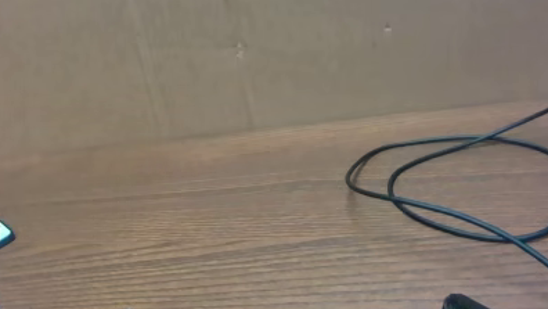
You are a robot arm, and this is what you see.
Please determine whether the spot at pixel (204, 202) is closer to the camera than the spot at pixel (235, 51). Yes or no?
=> yes
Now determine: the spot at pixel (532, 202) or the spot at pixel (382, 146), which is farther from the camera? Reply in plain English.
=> When the spot at pixel (532, 202) and the spot at pixel (382, 146) are compared by camera distance, the farther is the spot at pixel (382, 146).
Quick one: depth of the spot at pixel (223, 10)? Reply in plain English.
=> Relative to the camera, the spot at pixel (223, 10) sits at a depth of 585 mm.
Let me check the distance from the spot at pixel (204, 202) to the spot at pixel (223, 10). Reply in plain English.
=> The spot at pixel (223, 10) lies at a distance from the spot at pixel (204, 202) of about 260 mm.
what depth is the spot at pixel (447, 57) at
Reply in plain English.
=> The camera sees the spot at pixel (447, 57) at a depth of 568 mm.
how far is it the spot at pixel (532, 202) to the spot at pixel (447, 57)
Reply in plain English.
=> The segment joining the spot at pixel (532, 202) and the spot at pixel (447, 57) has a length of 230 mm.
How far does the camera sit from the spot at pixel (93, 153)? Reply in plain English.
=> The spot at pixel (93, 153) lies at roughly 691 mm from the camera.
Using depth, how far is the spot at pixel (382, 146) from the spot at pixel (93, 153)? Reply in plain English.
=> Between the spot at pixel (382, 146) and the spot at pixel (93, 153), the distance is 441 mm.
